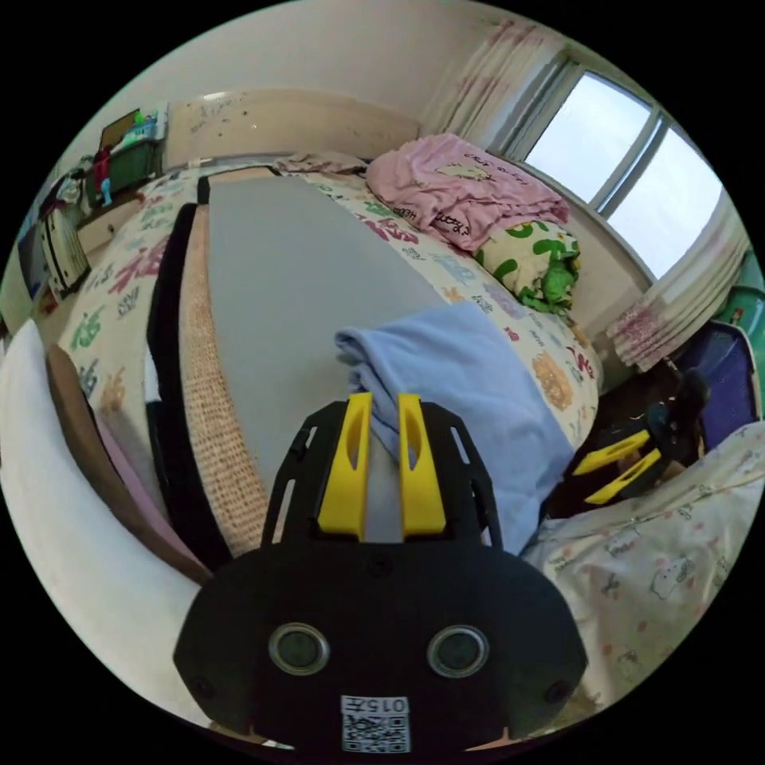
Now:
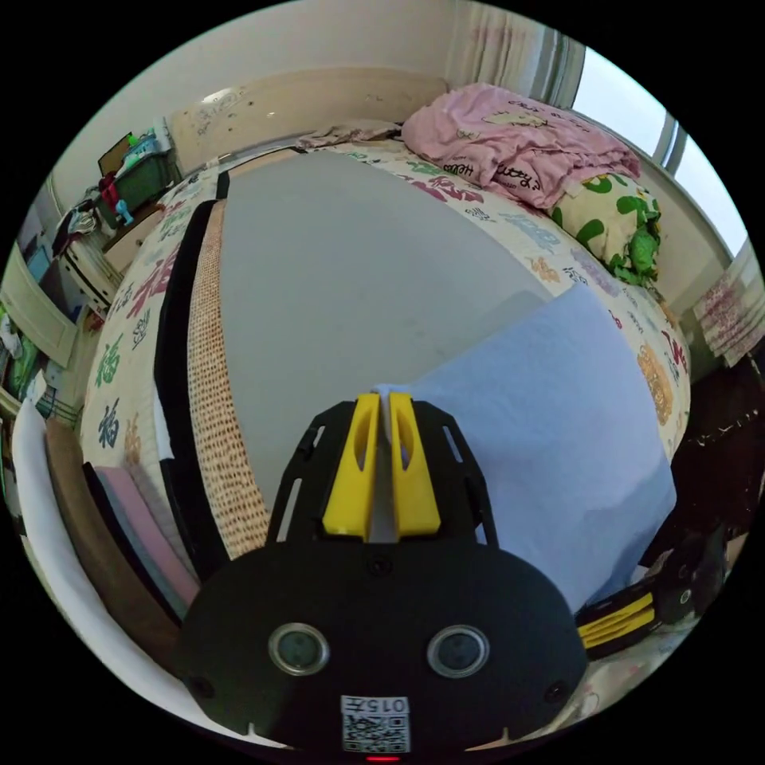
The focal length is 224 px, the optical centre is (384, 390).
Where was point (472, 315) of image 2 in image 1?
[393, 321]
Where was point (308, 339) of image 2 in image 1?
[281, 324]
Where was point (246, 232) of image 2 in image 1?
[229, 240]
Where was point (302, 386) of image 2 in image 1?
[275, 352]
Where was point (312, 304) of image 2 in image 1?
[284, 302]
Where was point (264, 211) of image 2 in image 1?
[244, 225]
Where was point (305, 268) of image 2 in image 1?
[279, 277]
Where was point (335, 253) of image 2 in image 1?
[301, 270]
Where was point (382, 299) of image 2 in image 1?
[332, 305]
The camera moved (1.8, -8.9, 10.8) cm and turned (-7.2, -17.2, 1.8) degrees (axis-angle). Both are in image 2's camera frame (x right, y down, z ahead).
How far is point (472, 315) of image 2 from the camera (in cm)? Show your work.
In image 1: (393, 321)
Lens distortion: too large to triangulate
Estimated depth ≈ 26.3 cm
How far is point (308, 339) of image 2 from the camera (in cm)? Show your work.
In image 1: (281, 324)
Lens distortion: too large to triangulate
Estimated depth ≈ 24.2 cm
